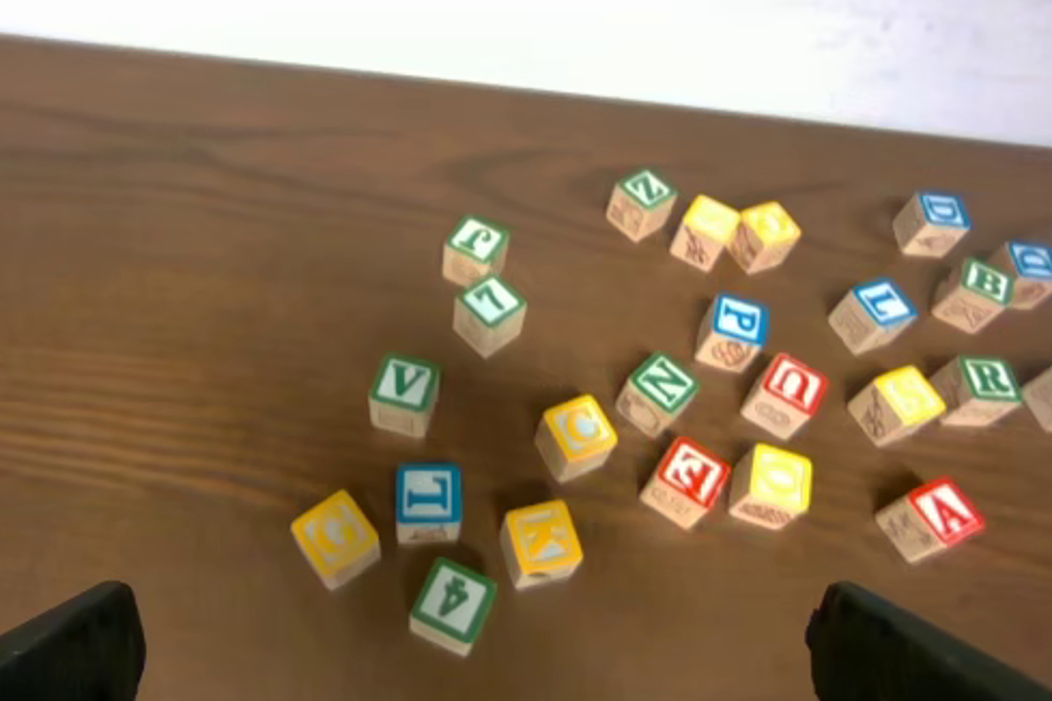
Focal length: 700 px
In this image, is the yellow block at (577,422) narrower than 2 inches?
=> yep
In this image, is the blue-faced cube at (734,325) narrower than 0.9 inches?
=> nope
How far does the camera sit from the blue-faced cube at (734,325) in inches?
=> 15.7 inches
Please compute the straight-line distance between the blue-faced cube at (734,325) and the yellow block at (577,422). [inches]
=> 4.6 inches
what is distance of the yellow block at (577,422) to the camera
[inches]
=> 14.1 inches
